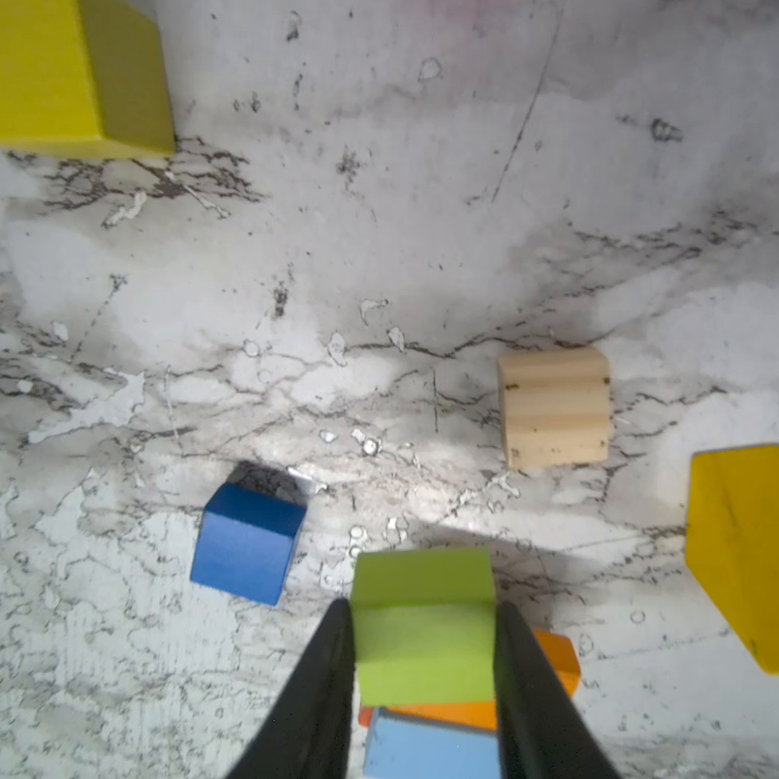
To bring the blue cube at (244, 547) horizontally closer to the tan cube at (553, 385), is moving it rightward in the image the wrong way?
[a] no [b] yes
a

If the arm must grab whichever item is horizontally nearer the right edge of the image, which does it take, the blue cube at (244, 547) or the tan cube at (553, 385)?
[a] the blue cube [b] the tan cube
b

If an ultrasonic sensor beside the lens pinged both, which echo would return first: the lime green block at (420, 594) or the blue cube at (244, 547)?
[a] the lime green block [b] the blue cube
a

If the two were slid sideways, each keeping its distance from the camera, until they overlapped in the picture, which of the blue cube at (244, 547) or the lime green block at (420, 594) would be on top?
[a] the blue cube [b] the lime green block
b

